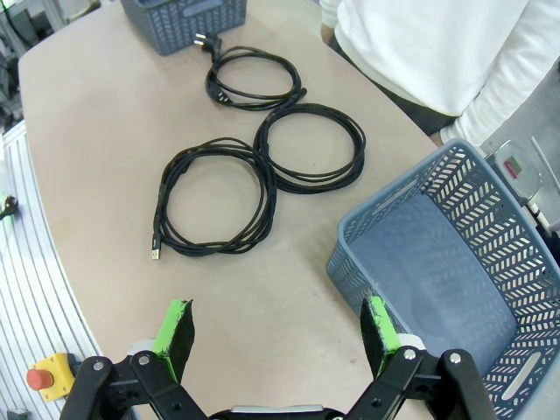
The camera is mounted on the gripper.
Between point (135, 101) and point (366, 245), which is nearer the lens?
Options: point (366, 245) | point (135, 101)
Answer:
point (366, 245)
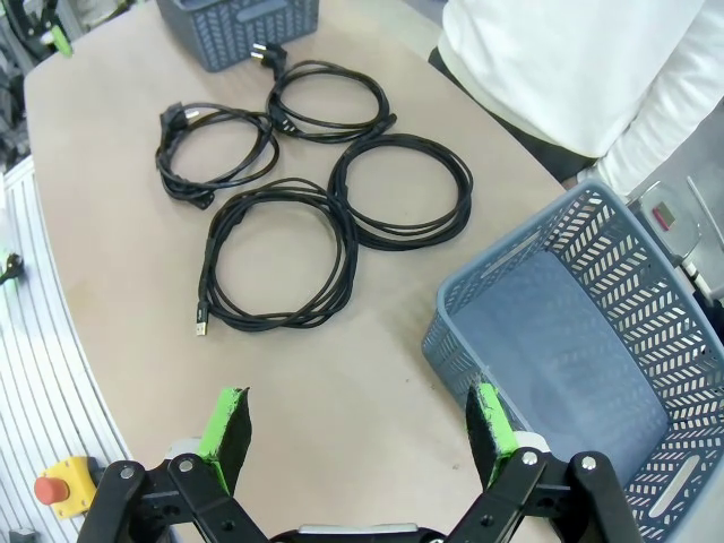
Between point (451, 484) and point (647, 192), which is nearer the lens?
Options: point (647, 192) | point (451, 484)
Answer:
point (451, 484)
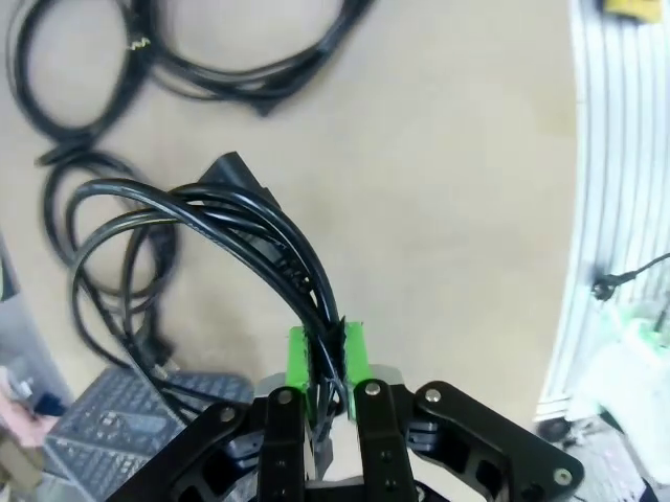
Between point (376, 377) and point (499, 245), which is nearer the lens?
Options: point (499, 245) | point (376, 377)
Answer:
point (376, 377)
